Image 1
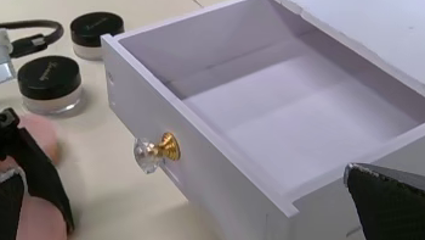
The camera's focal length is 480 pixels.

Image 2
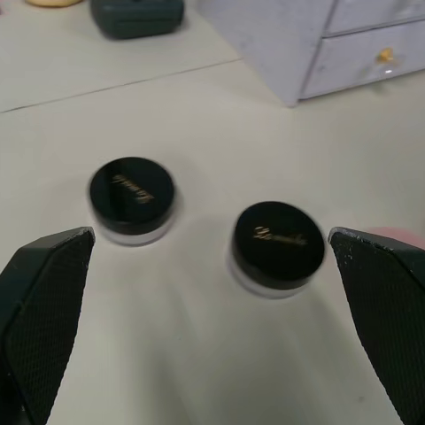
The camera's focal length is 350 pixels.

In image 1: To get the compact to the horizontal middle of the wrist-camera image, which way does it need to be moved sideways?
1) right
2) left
1
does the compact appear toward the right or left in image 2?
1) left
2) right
1
